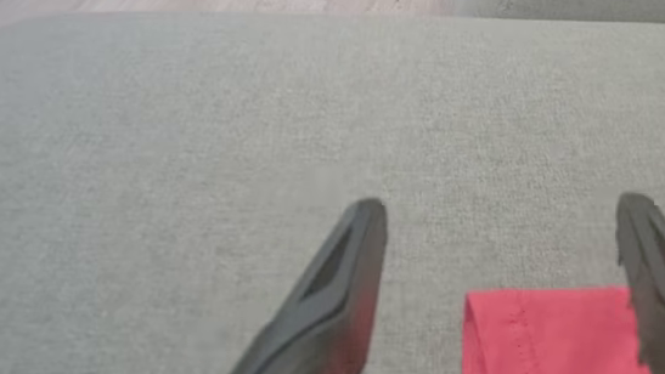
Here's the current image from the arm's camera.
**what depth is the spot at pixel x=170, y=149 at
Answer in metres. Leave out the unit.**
0.298

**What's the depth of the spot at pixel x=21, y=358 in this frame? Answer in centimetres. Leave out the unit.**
22.5

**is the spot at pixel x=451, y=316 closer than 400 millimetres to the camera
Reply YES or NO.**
YES

